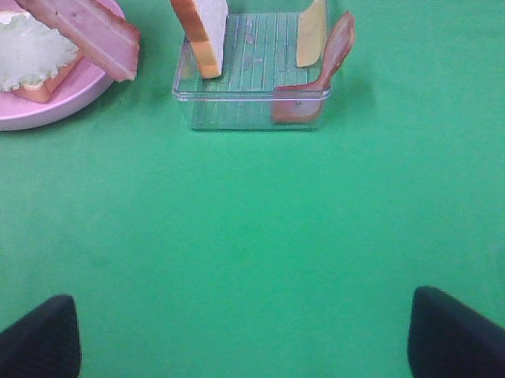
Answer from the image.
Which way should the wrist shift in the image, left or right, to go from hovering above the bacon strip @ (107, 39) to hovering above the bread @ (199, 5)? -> Right.
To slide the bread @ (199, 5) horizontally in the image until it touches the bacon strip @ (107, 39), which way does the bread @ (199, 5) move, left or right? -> Left.
